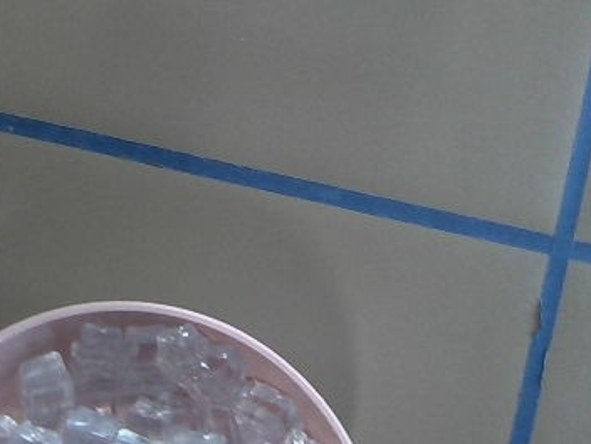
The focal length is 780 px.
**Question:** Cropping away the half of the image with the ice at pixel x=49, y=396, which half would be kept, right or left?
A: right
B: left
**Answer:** A

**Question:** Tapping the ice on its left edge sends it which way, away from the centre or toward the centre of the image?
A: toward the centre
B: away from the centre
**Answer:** A

